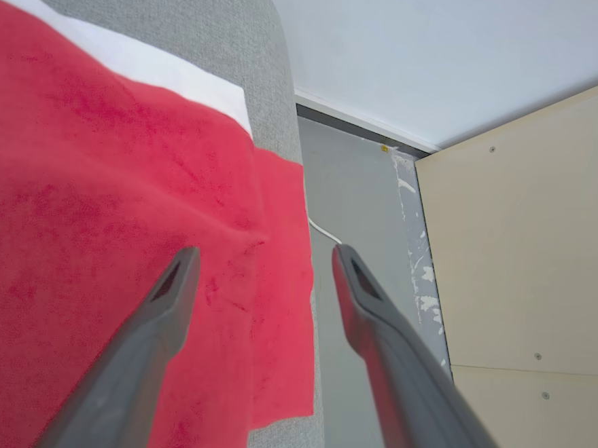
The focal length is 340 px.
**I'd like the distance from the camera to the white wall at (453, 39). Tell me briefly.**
Approximately 59.8 cm.

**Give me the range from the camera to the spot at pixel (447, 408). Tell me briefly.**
I'd estimate 6.1 cm.

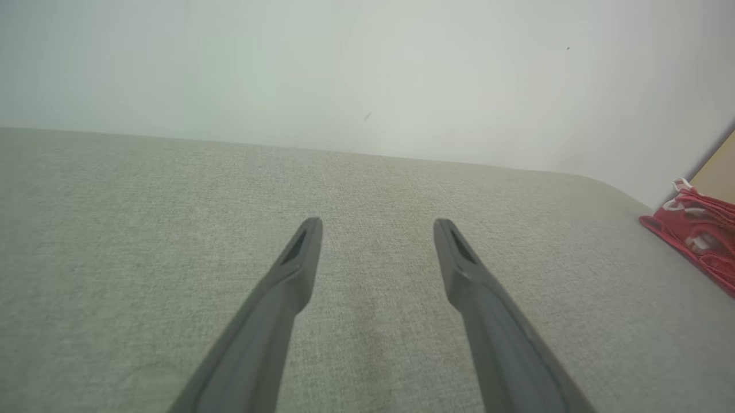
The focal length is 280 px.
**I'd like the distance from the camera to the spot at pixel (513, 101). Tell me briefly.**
Approximately 57.3 cm.

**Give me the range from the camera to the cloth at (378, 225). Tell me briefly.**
I'd estimate 21.9 cm.

